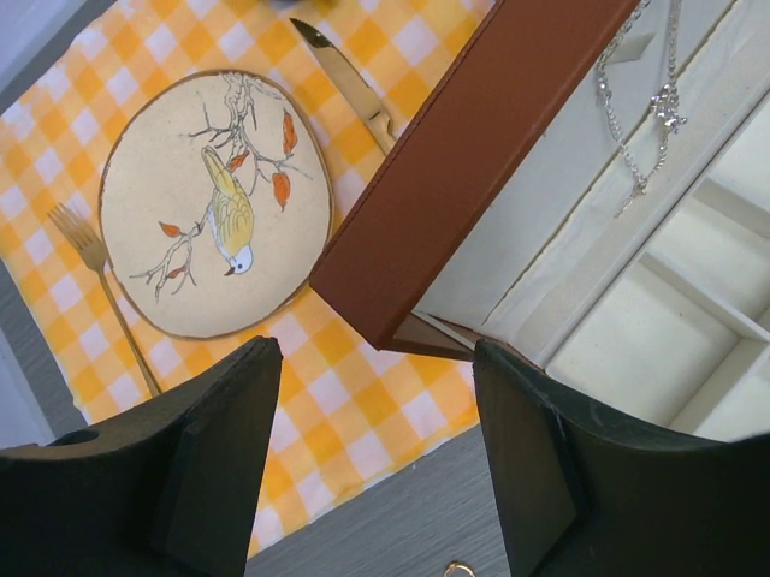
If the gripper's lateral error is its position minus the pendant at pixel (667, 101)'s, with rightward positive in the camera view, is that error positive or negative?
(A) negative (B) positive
(A)

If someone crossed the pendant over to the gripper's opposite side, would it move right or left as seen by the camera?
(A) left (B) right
(A)

